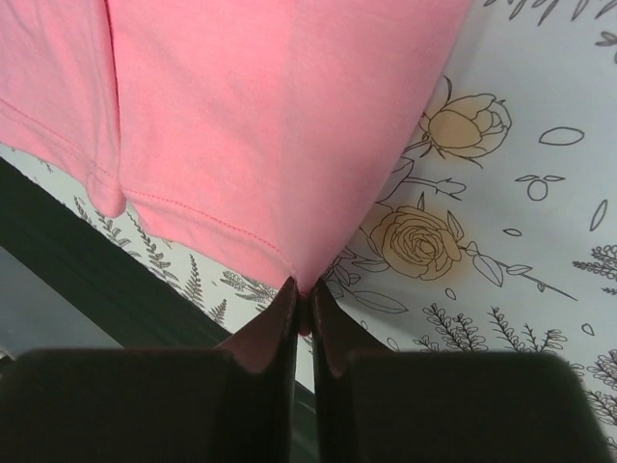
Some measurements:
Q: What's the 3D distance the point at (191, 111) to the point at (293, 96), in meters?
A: Roughly 0.042 meters in a straight line.
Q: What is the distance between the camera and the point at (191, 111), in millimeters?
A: That's 131 millimeters.
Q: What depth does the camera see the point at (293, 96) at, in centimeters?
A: Looks like 10.9 centimeters.
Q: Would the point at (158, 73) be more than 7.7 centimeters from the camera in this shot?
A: yep
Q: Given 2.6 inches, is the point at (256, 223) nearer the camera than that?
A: nope
